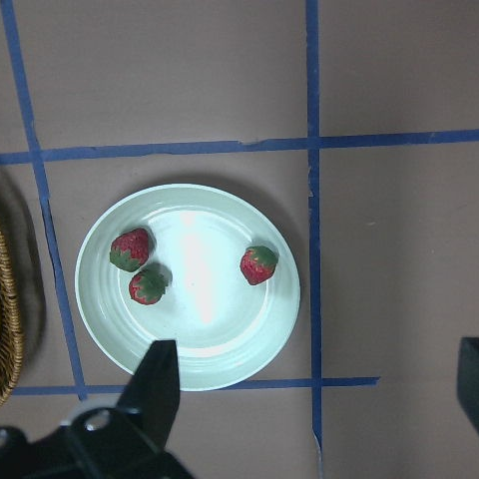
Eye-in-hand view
Prompt: How much distance separates the camera from the plate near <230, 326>?
Response: 43.9 cm

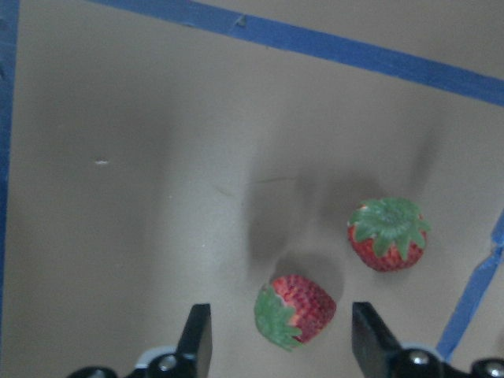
Prompt: How much distance separates the camera from the strawberry near <293, 310>?
Response: 15.8 cm

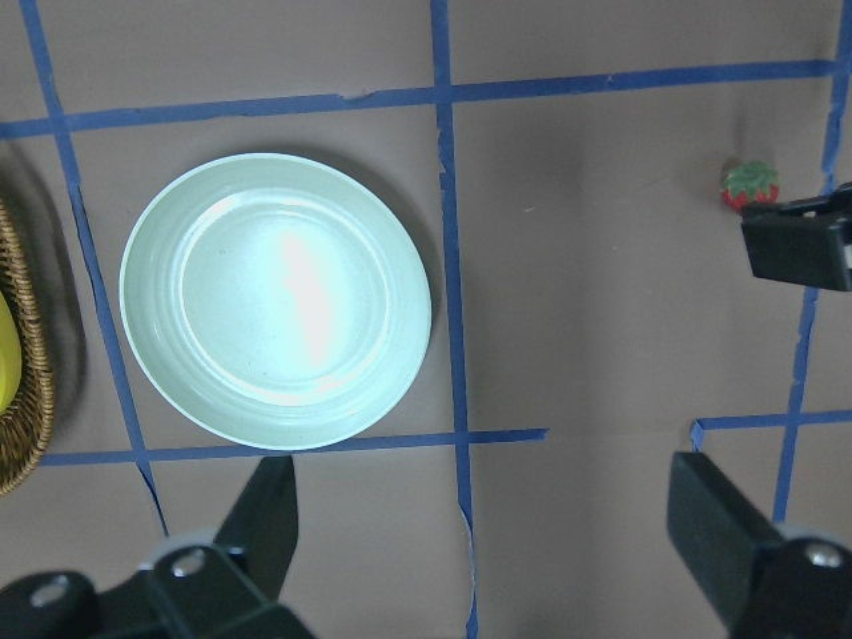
Prompt: How much distance separates the camera from the plate near <276, 306>?
Response: 41.3 cm

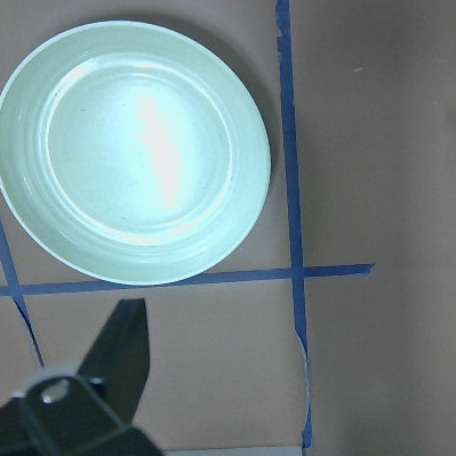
Prompt: How much distance separates the camera from the plate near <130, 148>?
Response: 39.5 cm

